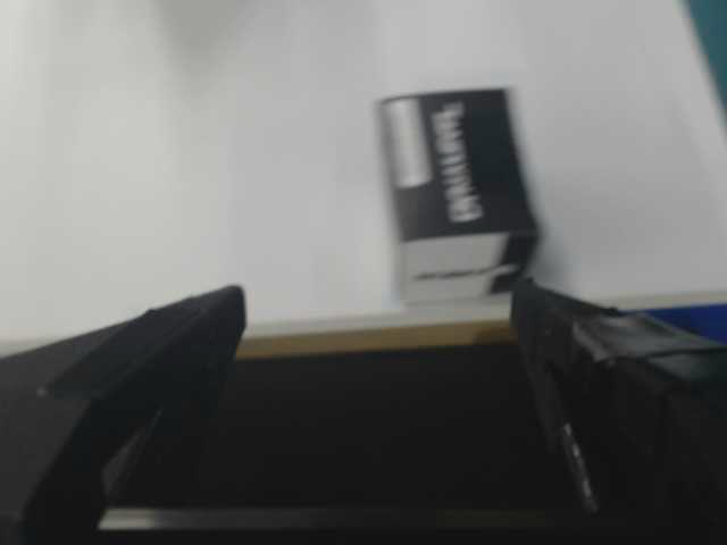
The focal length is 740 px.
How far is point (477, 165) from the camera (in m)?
0.25
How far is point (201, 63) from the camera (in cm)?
34.3
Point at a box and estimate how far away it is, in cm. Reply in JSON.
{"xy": [461, 187], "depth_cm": 24.9}
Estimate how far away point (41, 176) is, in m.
0.32
